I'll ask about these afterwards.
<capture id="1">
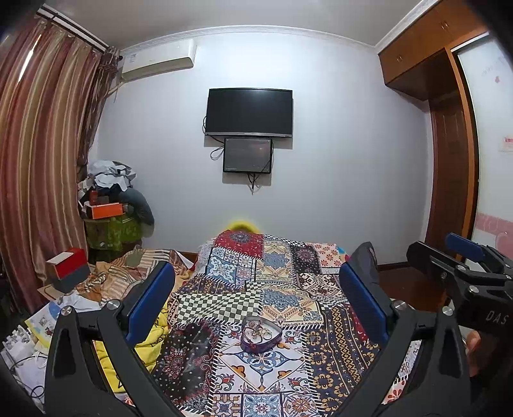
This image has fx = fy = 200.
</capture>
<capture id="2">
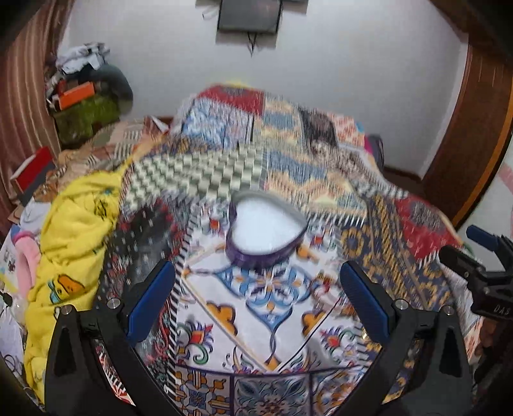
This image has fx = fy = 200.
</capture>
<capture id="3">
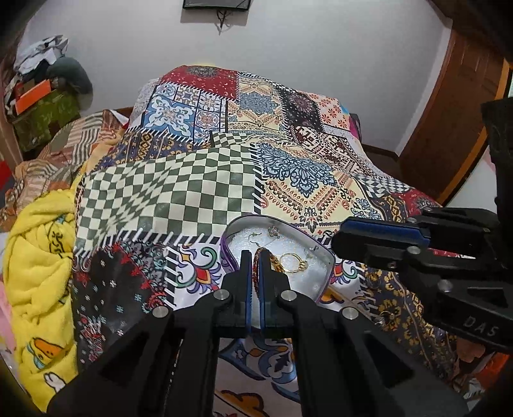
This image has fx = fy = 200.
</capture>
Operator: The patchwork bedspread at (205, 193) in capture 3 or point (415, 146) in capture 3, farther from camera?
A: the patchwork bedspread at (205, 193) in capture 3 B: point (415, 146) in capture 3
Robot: B
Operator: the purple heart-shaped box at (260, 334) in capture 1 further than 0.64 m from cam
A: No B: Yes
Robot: A
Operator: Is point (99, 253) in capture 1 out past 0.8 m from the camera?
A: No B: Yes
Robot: B
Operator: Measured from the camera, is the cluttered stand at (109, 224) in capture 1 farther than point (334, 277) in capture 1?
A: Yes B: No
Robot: A
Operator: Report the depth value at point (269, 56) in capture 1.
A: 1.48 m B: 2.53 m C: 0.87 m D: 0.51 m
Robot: A
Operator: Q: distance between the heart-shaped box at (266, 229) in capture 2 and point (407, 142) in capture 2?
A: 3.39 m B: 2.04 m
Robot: B
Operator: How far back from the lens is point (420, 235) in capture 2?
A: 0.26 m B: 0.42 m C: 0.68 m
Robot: A
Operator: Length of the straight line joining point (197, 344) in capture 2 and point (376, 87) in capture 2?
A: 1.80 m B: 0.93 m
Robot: A
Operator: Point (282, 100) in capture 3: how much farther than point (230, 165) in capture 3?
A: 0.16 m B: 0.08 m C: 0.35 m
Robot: C
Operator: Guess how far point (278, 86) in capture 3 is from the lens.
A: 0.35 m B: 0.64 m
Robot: B
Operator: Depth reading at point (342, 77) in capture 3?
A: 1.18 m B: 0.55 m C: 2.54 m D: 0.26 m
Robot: A
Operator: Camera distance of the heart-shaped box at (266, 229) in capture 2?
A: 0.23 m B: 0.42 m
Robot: A
